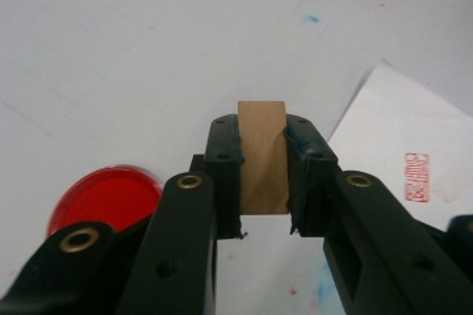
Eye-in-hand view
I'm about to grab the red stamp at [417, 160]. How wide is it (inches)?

Around 0.6 inches.

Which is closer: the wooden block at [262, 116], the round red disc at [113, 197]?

The wooden block.

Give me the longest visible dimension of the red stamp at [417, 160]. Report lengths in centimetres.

Around 3.2 centimetres.

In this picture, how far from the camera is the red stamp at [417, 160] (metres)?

Around 0.185 metres.

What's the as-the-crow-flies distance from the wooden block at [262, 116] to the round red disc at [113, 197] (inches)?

Around 5.0 inches.

